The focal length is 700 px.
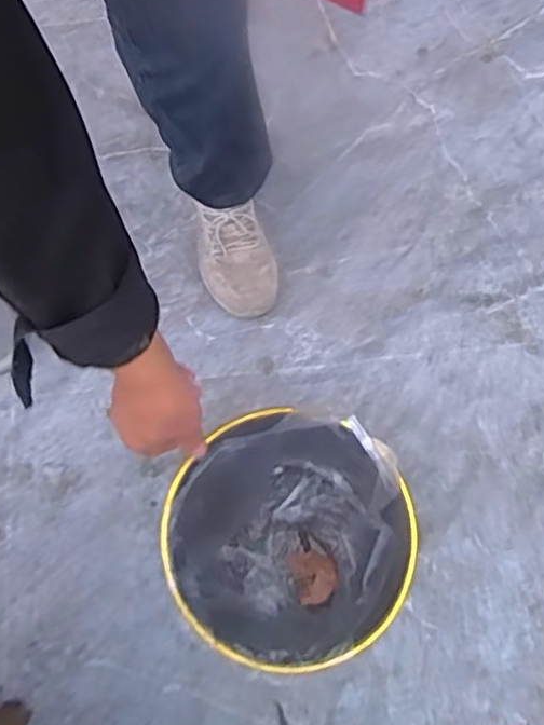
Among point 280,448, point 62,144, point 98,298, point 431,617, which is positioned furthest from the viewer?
point 431,617

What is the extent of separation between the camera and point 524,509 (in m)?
0.87

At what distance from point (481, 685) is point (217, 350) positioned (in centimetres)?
51.8

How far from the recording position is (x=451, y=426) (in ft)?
2.97

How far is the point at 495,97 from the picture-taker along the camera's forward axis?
0.98 metres

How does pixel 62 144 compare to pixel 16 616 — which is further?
pixel 16 616

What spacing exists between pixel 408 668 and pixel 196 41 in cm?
71.6

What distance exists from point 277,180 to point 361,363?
0.29 m

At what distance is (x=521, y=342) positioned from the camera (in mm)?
926

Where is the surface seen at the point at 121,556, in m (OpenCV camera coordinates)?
(-0.189, 0.243, 0.889)

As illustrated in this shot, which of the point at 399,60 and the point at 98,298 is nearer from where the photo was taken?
the point at 98,298

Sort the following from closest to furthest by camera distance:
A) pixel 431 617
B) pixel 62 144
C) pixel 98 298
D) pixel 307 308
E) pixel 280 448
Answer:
pixel 62 144 < pixel 98 298 < pixel 280 448 < pixel 431 617 < pixel 307 308

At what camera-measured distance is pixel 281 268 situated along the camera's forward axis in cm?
96.1

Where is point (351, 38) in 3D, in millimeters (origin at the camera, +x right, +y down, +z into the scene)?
(119, -487, 1023)

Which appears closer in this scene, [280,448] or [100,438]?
[280,448]

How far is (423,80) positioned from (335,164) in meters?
0.18

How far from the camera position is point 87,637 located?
34.02 inches

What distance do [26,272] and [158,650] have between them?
62.8 centimetres

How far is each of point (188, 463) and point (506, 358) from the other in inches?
18.84

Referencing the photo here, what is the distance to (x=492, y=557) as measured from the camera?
86.1 centimetres

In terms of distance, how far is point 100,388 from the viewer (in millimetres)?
937

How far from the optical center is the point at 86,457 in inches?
36.44

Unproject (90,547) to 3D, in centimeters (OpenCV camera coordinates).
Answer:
(-23.0, 23.4, 89.6)
